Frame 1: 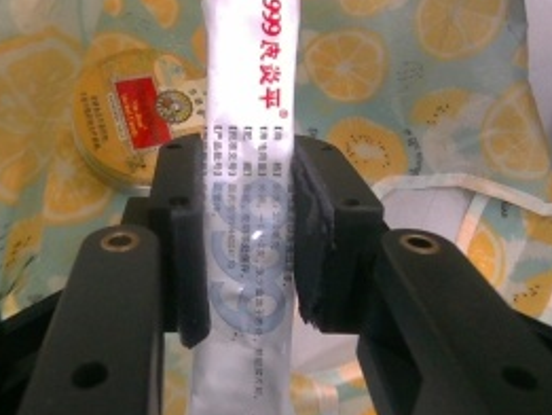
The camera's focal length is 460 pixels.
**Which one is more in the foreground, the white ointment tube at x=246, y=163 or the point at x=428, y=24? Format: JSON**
{"estimate": "white ointment tube at x=246, y=163"}

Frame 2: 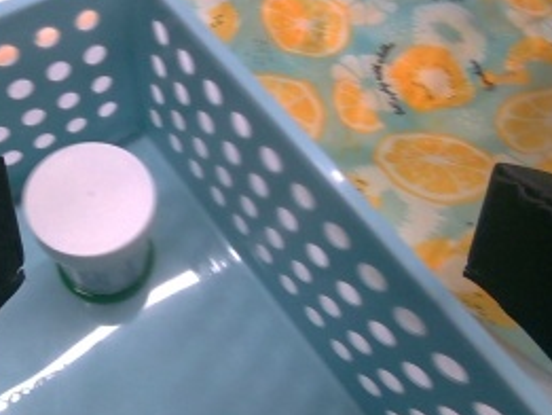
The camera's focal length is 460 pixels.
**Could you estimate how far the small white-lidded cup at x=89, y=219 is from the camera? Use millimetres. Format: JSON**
{"estimate_mm": 134}

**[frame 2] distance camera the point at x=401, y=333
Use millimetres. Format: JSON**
{"estimate_mm": 135}

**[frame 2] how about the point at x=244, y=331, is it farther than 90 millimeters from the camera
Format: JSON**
{"estimate": true}

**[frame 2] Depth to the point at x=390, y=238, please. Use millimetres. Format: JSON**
{"estimate_mm": 123}

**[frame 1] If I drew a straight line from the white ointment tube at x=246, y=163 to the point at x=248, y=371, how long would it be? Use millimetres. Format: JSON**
{"estimate_mm": 44}

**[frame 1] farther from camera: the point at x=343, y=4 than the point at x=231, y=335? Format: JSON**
{"estimate": true}

